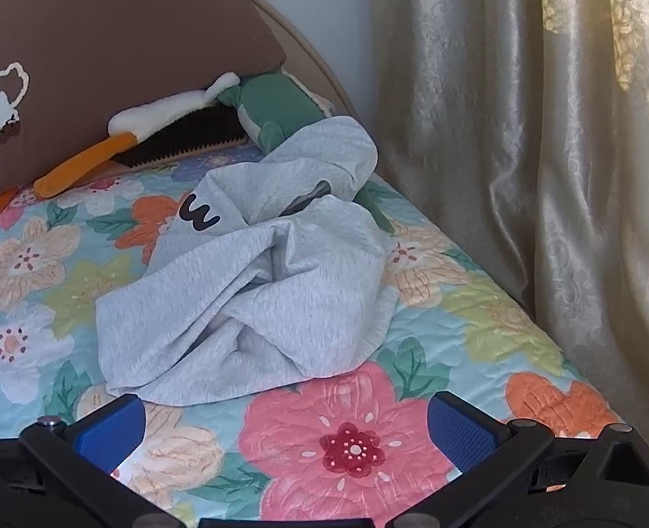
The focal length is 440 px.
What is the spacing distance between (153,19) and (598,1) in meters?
0.609

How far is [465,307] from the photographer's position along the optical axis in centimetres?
41.7

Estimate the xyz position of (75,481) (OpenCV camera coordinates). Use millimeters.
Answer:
(-42, 37, 59)

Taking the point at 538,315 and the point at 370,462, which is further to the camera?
the point at 538,315

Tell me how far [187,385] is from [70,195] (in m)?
0.408

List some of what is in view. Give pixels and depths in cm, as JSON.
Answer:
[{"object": "gold curtain", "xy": [586, 122], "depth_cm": 46.7}, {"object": "brown pillow", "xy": [82, 51], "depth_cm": 53.1}, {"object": "brush", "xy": [183, 140], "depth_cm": 65.5}]

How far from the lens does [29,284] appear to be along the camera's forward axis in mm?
447

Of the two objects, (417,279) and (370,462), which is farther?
(417,279)

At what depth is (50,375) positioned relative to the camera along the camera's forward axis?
34.6 cm

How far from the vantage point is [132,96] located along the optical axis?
594 mm

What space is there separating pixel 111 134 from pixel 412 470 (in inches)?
23.77

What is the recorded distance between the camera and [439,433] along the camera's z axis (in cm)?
12.2

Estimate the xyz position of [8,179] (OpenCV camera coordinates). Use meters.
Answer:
(-0.496, -0.145, 0.562)

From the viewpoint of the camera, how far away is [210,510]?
26.5 centimetres

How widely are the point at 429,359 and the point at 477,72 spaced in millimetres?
543

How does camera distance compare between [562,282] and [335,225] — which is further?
[562,282]

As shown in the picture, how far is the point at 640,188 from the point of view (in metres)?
0.383

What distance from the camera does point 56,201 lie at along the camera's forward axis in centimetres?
56.3
